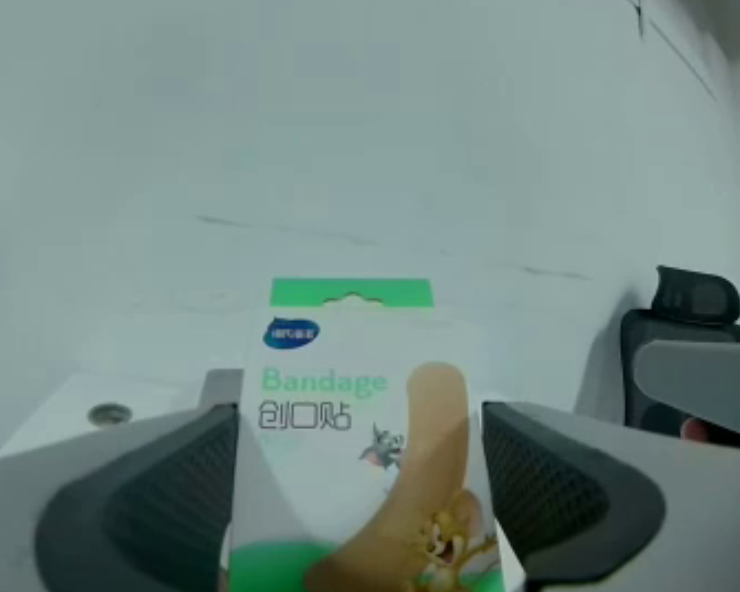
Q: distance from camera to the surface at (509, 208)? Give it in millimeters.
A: 734 mm
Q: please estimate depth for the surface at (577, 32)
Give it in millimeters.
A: 713 mm
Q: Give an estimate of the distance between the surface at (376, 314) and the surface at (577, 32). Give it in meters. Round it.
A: 1.17 m
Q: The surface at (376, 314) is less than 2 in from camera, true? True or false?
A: false
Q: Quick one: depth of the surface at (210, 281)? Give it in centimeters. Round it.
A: 55 cm
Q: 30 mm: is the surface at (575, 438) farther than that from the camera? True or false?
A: true
